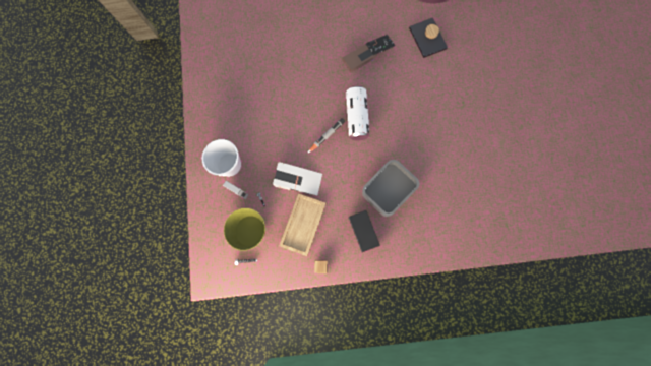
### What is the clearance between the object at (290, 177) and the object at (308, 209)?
0.008 metres.

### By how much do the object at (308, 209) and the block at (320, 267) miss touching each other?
0.024 metres.

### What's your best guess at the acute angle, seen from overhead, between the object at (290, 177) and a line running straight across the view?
12°.

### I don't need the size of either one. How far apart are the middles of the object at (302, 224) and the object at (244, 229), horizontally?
0.136 metres.

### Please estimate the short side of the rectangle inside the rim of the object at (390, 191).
0.088 metres.

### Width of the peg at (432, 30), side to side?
0.035 metres.

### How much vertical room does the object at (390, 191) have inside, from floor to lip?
0.027 metres.

